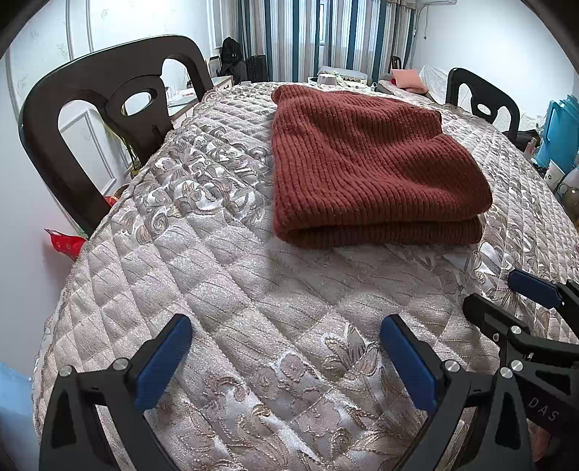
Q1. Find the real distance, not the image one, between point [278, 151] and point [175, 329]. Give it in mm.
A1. 140 mm

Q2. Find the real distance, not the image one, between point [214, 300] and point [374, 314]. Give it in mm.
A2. 92 mm

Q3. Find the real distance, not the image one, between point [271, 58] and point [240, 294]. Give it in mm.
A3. 4238 mm

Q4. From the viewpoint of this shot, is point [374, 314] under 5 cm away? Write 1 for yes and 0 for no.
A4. 0

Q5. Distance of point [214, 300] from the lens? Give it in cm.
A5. 11.6 cm

